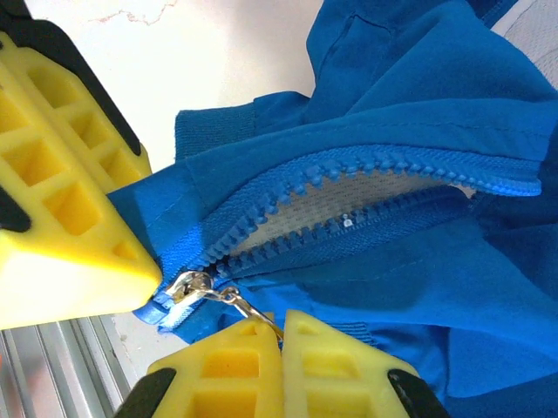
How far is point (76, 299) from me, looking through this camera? About 7.9 centimetres.
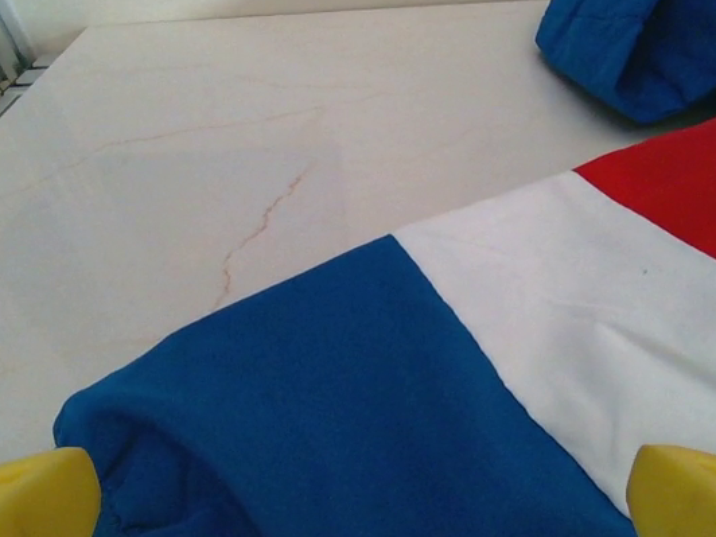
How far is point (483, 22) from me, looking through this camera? About 38.9 centimetres.
